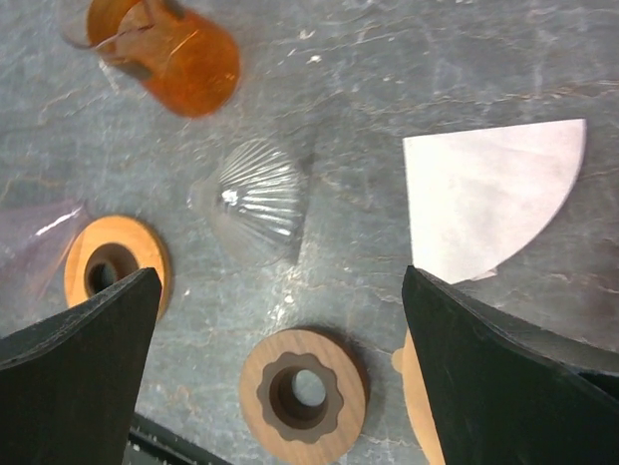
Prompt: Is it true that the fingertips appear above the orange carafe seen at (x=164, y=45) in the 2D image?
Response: No

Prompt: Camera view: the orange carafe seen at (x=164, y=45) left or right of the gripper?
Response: Left

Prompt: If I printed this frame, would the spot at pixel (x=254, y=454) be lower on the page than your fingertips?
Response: Yes

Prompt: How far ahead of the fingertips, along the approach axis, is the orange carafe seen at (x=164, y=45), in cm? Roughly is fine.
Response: About 22 cm

